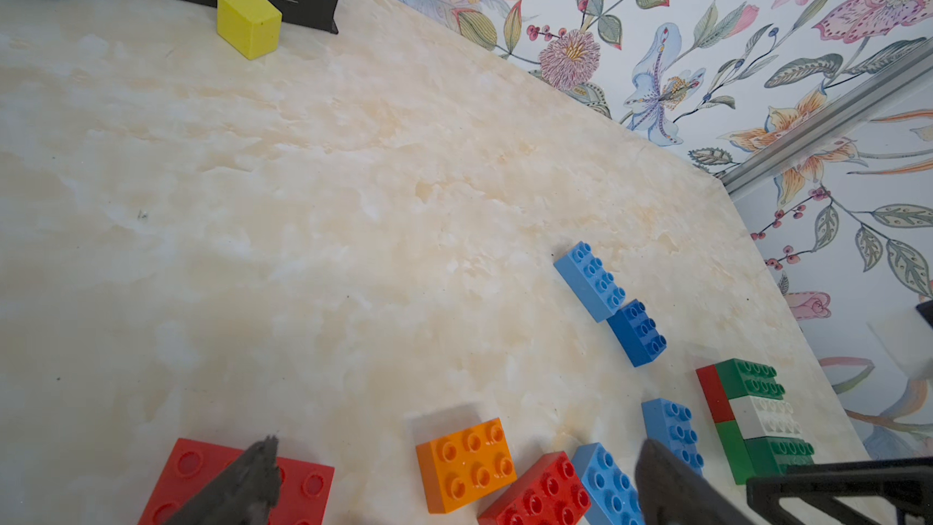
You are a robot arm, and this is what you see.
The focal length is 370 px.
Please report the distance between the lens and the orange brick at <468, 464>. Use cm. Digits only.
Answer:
19.3
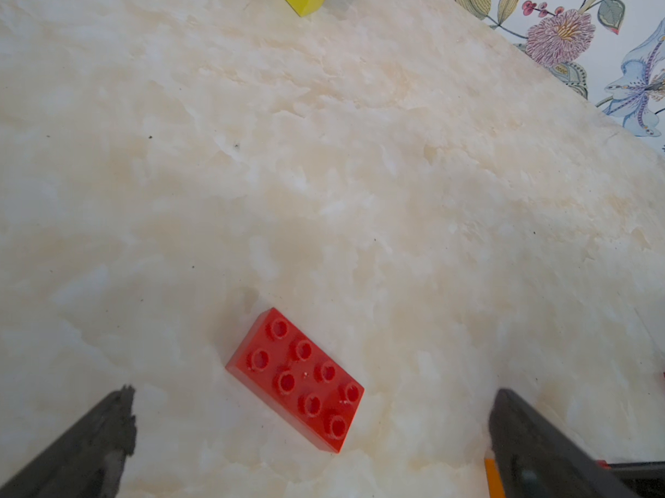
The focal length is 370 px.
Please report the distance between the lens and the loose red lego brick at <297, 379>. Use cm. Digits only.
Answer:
17.6
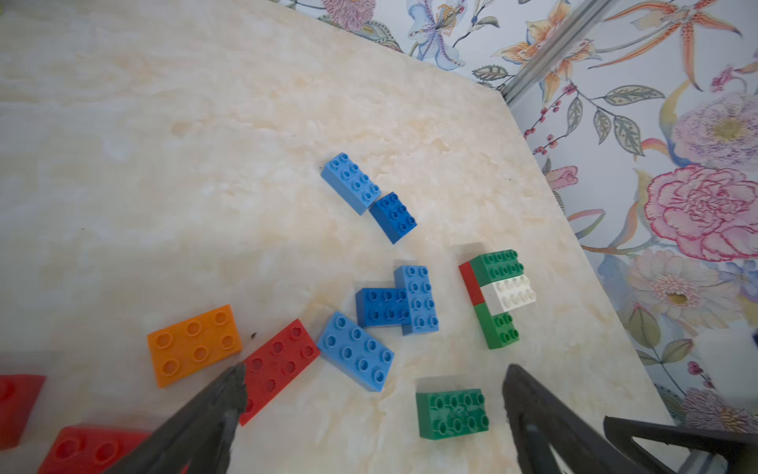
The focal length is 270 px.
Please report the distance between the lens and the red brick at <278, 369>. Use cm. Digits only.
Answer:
18.4
